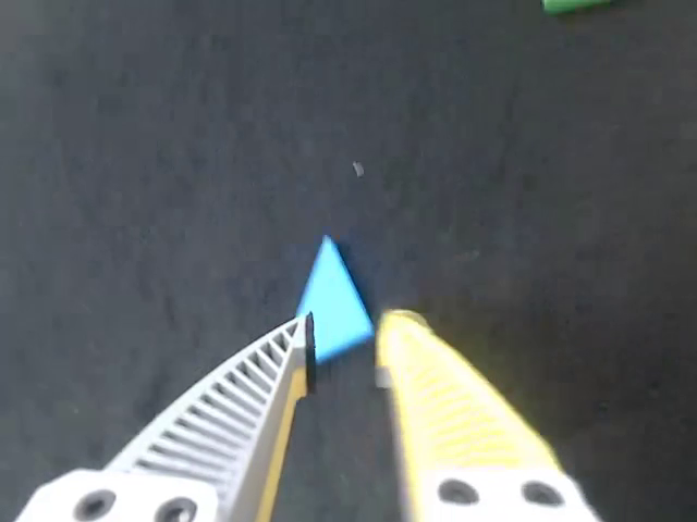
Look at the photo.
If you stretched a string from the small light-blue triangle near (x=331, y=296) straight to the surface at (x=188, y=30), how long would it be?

5.3 inches

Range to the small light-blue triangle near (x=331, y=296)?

6.2 inches

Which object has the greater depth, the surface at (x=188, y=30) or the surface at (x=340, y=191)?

the surface at (x=188, y=30)

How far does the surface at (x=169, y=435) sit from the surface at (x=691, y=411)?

5.2 inches

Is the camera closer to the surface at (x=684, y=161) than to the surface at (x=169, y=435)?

no

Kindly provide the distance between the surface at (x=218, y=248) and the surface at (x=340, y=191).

1.9 inches

